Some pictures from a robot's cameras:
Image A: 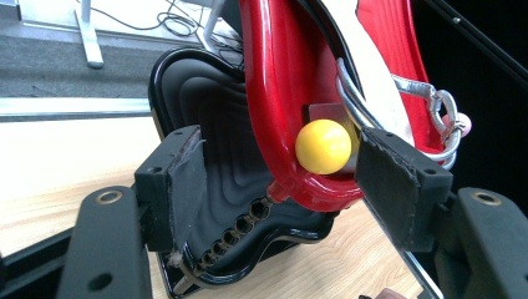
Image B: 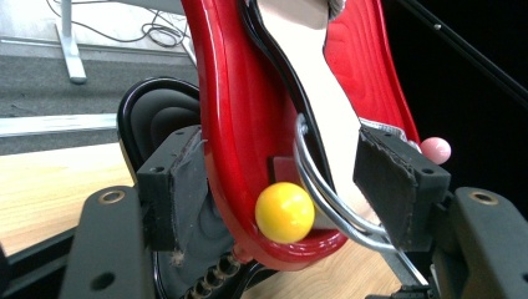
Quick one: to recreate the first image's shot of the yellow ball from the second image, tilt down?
Yes

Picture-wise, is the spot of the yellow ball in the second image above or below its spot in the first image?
Below

